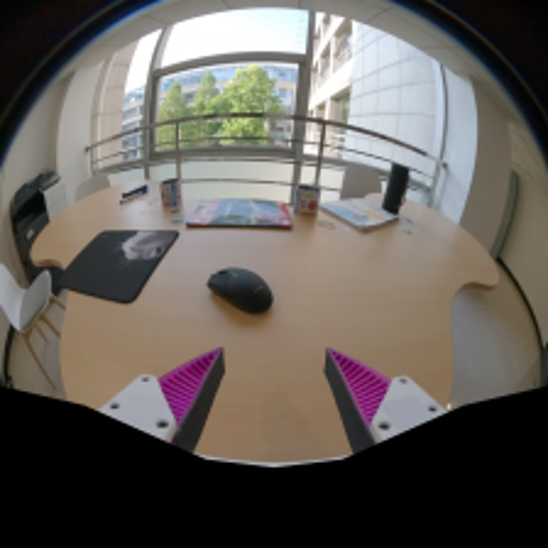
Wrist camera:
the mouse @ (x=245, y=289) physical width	5 cm
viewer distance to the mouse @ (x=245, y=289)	31 cm
